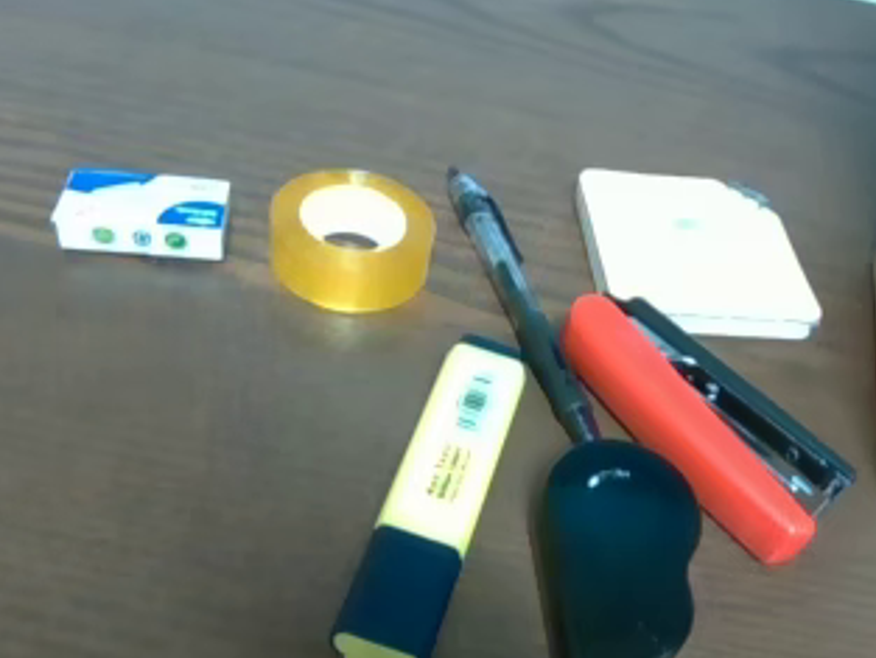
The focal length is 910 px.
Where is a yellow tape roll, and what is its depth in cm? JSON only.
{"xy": [351, 219], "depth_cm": 31.1}
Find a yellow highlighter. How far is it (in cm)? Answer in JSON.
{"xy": [387, 625], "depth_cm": 21.7}
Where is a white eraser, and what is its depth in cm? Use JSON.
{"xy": [127, 214], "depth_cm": 29.3}
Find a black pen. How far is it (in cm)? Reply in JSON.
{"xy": [474, 205], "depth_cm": 33.6}
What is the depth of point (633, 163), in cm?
39.0
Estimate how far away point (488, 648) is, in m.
0.23
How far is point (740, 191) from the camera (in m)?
0.37
